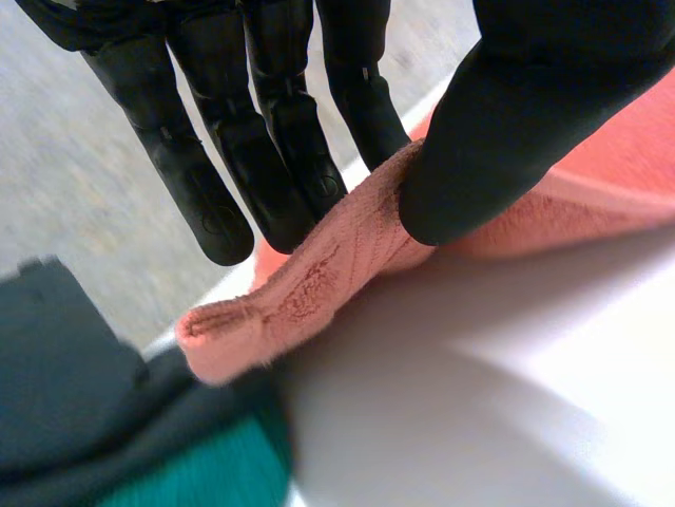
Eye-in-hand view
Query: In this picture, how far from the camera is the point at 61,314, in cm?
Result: Estimated at 22.6 cm.
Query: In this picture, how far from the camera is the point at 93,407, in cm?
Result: Estimated at 17.2 cm.
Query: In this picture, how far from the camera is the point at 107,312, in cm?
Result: Estimated at 54.1 cm.
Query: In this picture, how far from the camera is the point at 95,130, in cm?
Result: Estimated at 51.0 cm.
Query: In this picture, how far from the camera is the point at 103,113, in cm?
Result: Estimated at 51.1 cm.
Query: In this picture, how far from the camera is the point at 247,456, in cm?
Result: Estimated at 19.2 cm.
